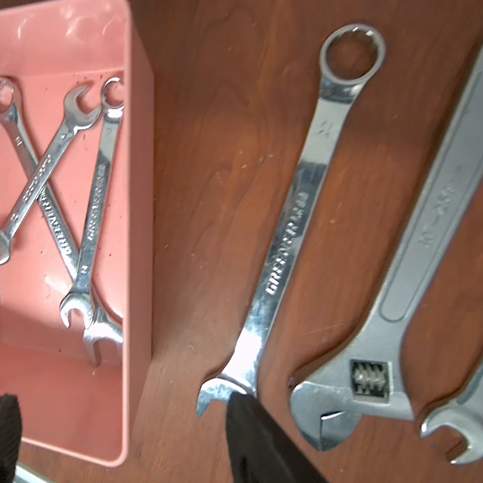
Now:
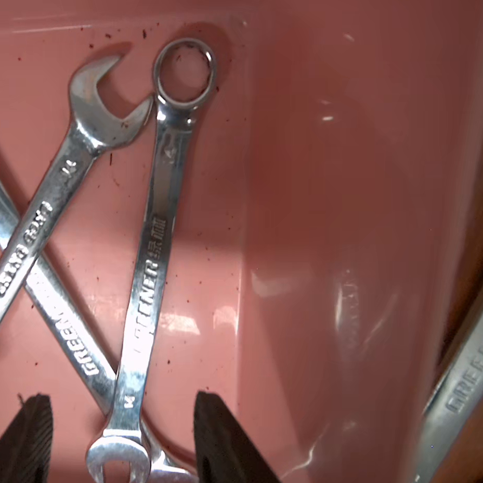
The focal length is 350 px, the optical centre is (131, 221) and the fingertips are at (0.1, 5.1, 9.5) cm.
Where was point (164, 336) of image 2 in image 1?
[106, 238]
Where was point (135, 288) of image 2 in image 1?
[89, 204]
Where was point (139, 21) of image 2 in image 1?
[98, 71]
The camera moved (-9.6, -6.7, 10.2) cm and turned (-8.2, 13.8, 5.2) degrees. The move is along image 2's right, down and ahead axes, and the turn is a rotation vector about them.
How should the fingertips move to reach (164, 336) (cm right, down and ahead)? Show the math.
Same point in image 1: (106, 238)
Lens distortion: small
With the camera's turn undone = (106, 238) rotated by (8.2, -13.8, -5.2) degrees = (17, 194)
Shift in x = 17 - 164 = -147 px
Pixels from centre = 17 - 131 = -114 px
Depth = (focal length * move right - pixels from centre * move ahead) / shift = (350 * (-9.6) - (-114) * 10.2) / (-147) = (-3360 - (-1162.8)) / (-147) = -2197.2 / (-147) = 14.9 cm
Right of the camera: about 1.4 cm
Down from the camera: about 4.6 cm
From the fingertips = (right, down, depth) - fingertips = (1.4, 4.6, 14.9) - (0.1, 5.1, 9.5) = (1.3, -0.5, 5.4) cm
If I closed now, would that point be between the fingertips? no
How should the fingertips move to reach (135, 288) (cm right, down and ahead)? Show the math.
Same point in image 1: (89, 204)
Lens distortion: small
With the camera's turn undone = (89, 204) rotated by (8.2, -13.8, -5.2) degrees = (-6, 159)
Shift in x = -6 - 135 = -141 px
Pixels from centre = -6 - 131 = -137 px
Depth = (focal length * move right - pixels from centre * move ahead) / shift = (350 * (-9.6) - (-137) * 10.2) / (-141) = (-3360 - (-1397.4)) / (-141) = -1962.6 / (-141) = 13.9 cm
Right of the camera: about 0.2 cm
Down from the camera: about 2.5 cm
From the fingertips = (right, down, depth) - fingertips = (0.2, 2.5, 13.9) - (0.1, 5.1, 9.5) = (0.1, -2.6, 4.4) cm
If I closed now, would that point be between the fingertips? no
